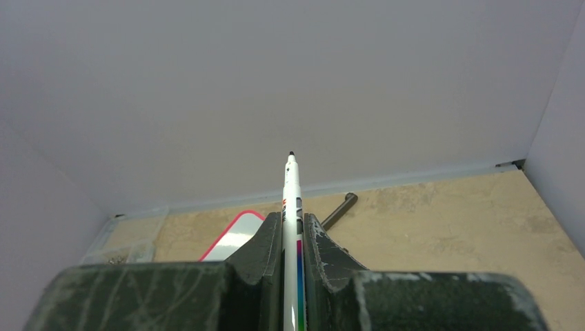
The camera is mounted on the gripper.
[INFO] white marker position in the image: [291, 189]
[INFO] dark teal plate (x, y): Dark teal plate not found
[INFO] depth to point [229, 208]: 32.8 in
